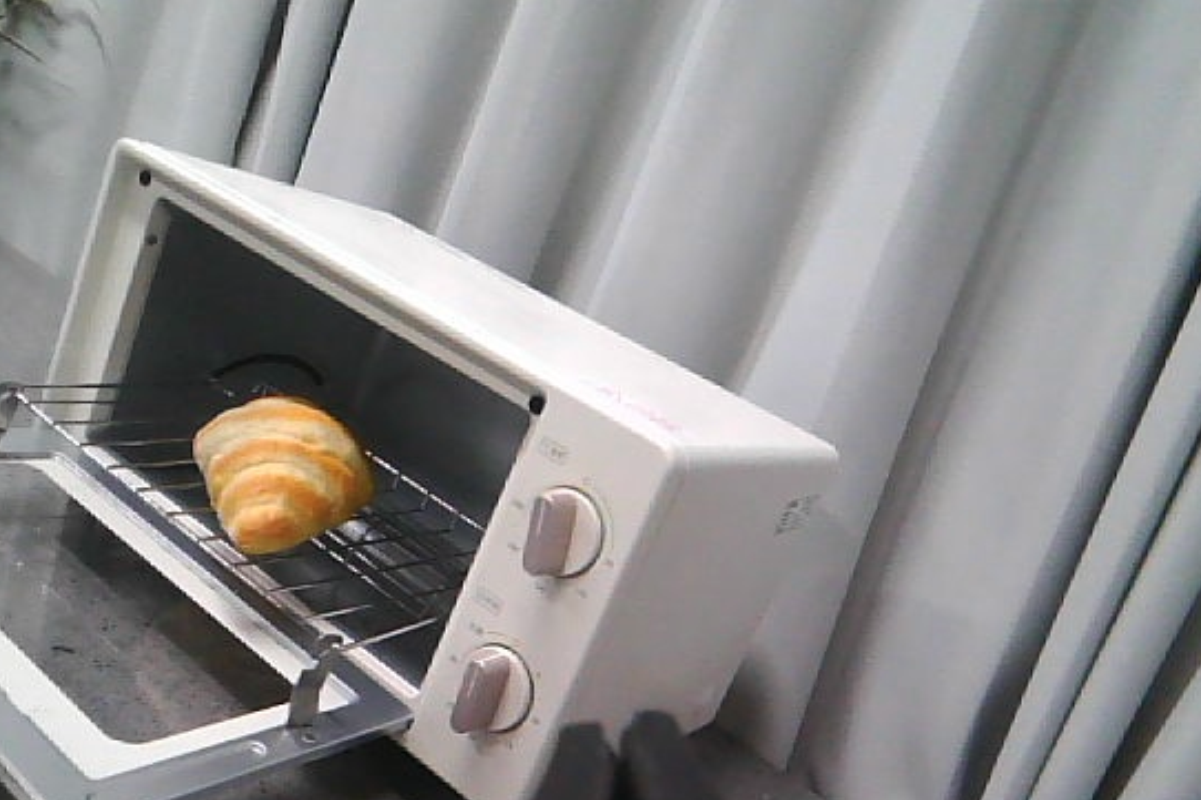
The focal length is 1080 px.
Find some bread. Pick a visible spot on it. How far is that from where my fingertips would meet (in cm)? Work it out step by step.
Where the fingertips would meet: at (629, 798), depth ≈ 11.7 cm
Bread: at (286, 473), depth ≈ 48.6 cm
Ahead = object depth − fingertip depth = 48.6 − 11.7 = 36.9 cm
Right of the fingertips ≈ -15.1 cm
Down from the fingertips ≈ -4.6 cm
Distance = √(ahead² + right² + down²) = √(36.9² + (-15.1)² + (-4.6)²) = 40.1 cm
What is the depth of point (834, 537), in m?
0.673
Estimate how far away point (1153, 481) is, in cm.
58.1
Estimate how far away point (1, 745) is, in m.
0.365
